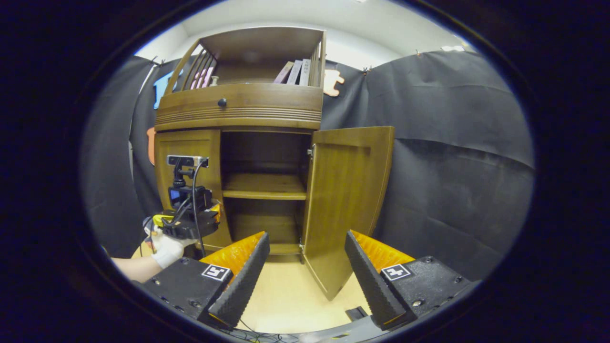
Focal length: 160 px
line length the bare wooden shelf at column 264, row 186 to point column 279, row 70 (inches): 28
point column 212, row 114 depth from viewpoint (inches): 13
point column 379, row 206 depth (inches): 7
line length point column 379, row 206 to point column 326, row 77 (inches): 43
